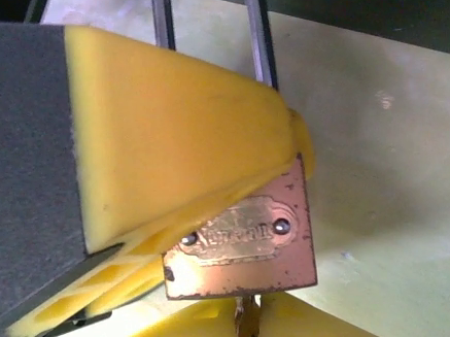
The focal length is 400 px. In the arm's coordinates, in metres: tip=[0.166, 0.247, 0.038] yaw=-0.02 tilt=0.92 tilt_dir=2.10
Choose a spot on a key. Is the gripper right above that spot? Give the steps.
Key: pixel (246, 321)
Going straight down, the gripper lands at: (249, 313)
Gap right in the picture: about 0.009 m
Gap up in the picture: about -0.001 m
Picture right, in the arm's axes = (cos(yaw), sin(yaw)) = (cos(-0.02), sin(-0.02)) = (1.000, -0.020)
Picture up, in the arm's axes = (-sin(yaw), cos(yaw)) = (0.020, 1.000)
Move = gap right * picture right + gap up * picture up = 0.009 * (1.000, -0.020) + (-0.001) * (0.020, 1.000) = (0.009, -0.001) m
Goal = tip + move = (0.166, 0.247) + (0.009, -0.001) = (0.175, 0.246) m
Distance to move = sqrt(0.009^2 + (-0.001)^2) = 0.009 m
Lined up (within 0.02 m)? 0.009 < 0.02, so yes
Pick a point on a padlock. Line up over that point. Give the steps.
Padlock: pixel (239, 243)
Going straight down, the gripper lands at: (249, 313)
Gap right in the picture: about 0.015 m (measured parallel to the ground, though from here the point appears left of the landing spot)
Gap up in the picture: about 0.012 m
Picture right, in the arm's axes = (cos(yaw), sin(yaw)) = (cos(-0.02), sin(-0.02)) = (1.000, -0.020)
Picture up, in the arm's axes = (-sin(yaw), cos(yaw)) = (0.020, 1.000)
Move = gap right * picture right + gap up * picture up = 0.015 * (1.000, -0.020) + 0.012 * (0.020, 1.000) = (0.015, 0.012) m
Goal = tip + move = (0.166, 0.247) + (0.015, 0.012) = (0.181, 0.259) m
Distance to move = sqrt(0.015^2 + 0.012^2) = 0.019 m
Lined up to begin with (within 0.02 m)? 0.019 < 0.02, so yes
